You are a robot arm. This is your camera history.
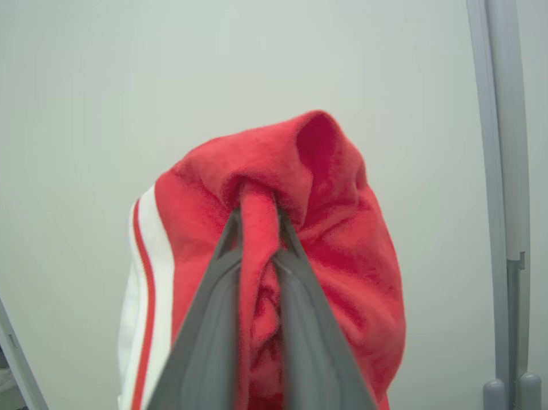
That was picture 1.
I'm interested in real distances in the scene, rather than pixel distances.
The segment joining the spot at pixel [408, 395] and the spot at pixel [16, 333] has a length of 84 centimetres.
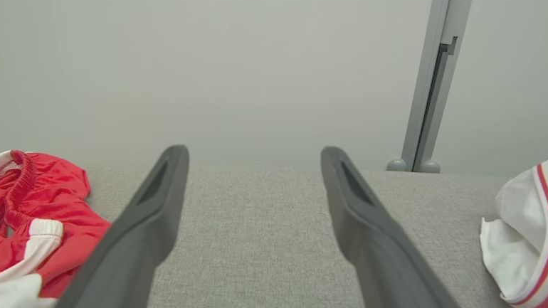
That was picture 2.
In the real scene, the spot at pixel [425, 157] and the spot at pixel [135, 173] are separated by 58 centimetres, point to point.
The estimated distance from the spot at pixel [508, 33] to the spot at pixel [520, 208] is 47 centimetres.
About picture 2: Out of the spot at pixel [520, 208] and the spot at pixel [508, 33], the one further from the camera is the spot at pixel [508, 33].
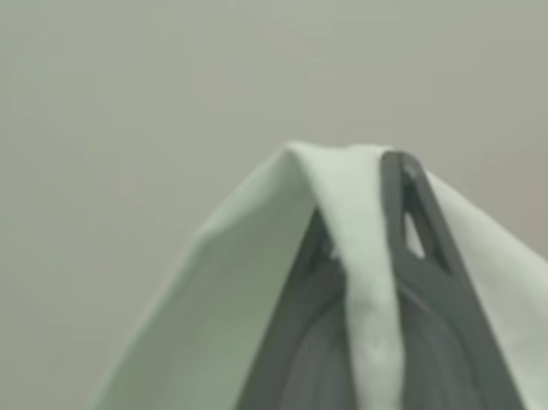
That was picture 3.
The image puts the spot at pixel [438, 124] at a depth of 37 centimetres.
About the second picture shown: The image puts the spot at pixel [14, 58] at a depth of 69 centimetres.
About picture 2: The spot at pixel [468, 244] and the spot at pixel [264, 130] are 48 centimetres apart.
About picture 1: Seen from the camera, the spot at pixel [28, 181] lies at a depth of 50 centimetres.
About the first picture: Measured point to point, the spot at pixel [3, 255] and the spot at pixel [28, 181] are 18 centimetres apart.
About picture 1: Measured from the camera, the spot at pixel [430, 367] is 53 centimetres away.
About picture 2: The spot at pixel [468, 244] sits 32 centimetres from the camera.
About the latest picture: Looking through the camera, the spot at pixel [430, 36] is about 37 centimetres away.
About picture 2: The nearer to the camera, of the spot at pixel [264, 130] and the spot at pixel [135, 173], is the spot at pixel [135, 173].
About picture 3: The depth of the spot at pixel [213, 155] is 36 centimetres.
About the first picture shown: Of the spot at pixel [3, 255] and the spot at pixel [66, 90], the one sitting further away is the spot at pixel [3, 255].
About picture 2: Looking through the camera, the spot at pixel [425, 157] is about 75 centimetres away.
